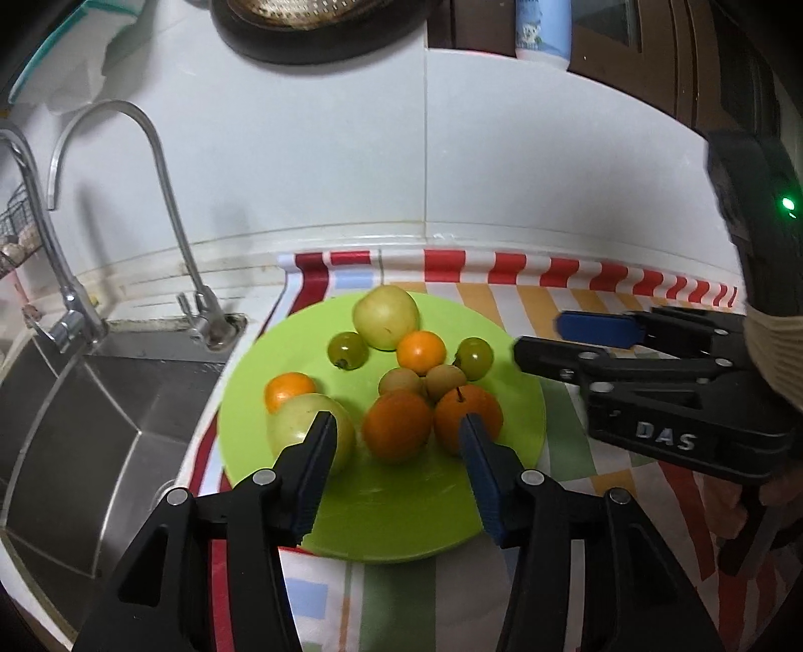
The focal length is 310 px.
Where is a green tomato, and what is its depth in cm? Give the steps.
Location: (474, 357)
Opposite edges: (460, 344), (487, 372)
Span in pixels = sqrt((487 - 460)^2 + (372 - 344)^2) = 39 px
True span ≈ 2.6 cm
Depth = focal length * true span / span in pixels = 310 * 2.6 / 39 = 20.7 cm
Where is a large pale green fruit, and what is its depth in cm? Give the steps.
Location: (386, 317)
Opposite edges: (362, 337), (410, 295)
Span in pixels = sqrt((410 - 362)^2 + (337 - 295)^2) = 64 px
True span ≈ 4.8 cm
Depth = focal length * true span / span in pixels = 310 * 4.8 / 64 = 23.2 cm
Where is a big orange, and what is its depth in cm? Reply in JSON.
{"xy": [396, 426], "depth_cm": 15.2}
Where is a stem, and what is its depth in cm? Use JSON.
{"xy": [460, 396], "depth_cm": 16.6}
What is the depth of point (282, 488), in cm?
7.4
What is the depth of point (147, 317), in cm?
31.5
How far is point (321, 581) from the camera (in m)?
0.121
